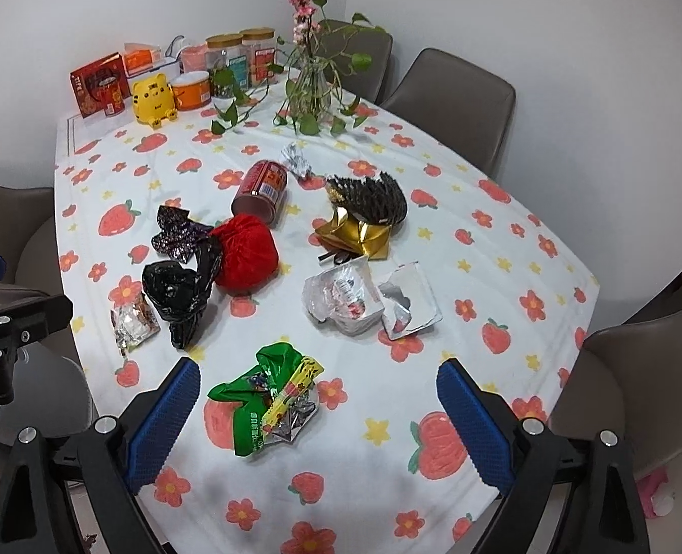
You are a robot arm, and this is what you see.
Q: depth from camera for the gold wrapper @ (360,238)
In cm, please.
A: 42.0 cm.
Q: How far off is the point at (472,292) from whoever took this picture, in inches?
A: 16.6 in.
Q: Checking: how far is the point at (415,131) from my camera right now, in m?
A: 0.673 m.
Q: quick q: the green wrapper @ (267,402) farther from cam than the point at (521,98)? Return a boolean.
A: False
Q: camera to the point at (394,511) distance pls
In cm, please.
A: 25.1 cm.
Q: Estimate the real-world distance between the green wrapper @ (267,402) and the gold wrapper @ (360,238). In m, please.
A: 0.248 m.
